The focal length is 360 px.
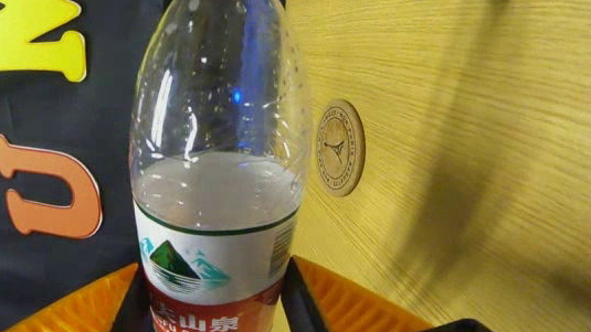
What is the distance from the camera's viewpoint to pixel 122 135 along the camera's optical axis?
0.62 metres

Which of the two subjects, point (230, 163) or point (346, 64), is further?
point (346, 64)

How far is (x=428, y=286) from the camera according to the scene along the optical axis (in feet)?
0.72

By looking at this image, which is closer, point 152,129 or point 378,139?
point 152,129

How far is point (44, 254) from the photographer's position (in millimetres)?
712

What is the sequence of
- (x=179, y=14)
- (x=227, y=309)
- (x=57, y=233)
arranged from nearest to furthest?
1. (x=179, y=14)
2. (x=227, y=309)
3. (x=57, y=233)

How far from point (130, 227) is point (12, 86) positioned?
44.0 cm

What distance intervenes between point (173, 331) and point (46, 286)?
91.9 cm

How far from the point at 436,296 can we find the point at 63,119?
2.275 ft

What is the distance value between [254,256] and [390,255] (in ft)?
0.61

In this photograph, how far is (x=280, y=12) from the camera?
3.77 inches

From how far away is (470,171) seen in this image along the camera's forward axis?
0.636ft

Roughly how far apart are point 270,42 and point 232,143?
34 millimetres

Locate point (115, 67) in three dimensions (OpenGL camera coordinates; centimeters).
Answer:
(-32.3, 20.0, -55.6)

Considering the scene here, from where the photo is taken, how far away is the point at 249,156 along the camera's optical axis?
99 millimetres

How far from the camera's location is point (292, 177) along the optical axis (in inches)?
4.35

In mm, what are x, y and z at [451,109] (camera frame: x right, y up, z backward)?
(101, 36, -207)

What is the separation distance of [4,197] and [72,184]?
0.700 ft

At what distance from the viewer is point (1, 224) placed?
0.66 metres

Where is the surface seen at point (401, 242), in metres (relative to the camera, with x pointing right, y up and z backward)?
(0.082, -0.066, -0.257)

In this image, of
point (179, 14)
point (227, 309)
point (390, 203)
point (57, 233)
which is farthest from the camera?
point (57, 233)

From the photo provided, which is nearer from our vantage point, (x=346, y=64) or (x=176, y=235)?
(x=176, y=235)

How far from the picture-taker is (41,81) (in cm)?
53.4
